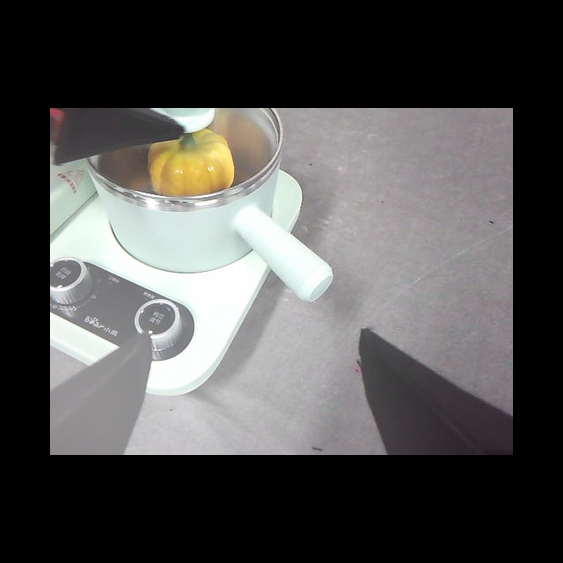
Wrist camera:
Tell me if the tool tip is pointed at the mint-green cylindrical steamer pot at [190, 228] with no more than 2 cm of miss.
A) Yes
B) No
B) No
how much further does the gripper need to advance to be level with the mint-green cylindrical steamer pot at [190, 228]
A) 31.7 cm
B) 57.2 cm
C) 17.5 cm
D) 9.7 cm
C) 17.5 cm
